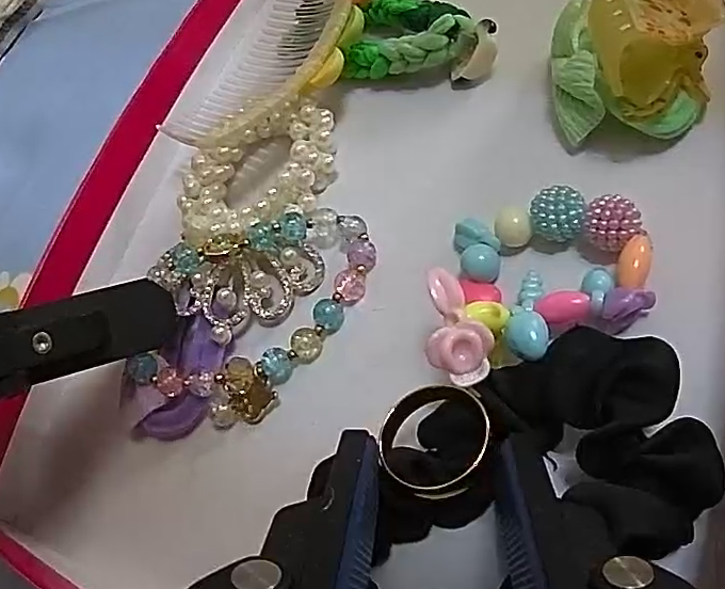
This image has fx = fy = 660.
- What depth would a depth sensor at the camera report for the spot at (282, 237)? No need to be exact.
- 0.19 meters
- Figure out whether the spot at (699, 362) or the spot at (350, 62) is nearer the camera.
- the spot at (699, 362)
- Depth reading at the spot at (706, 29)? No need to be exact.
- 0.13 meters
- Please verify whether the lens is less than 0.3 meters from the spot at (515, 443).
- yep
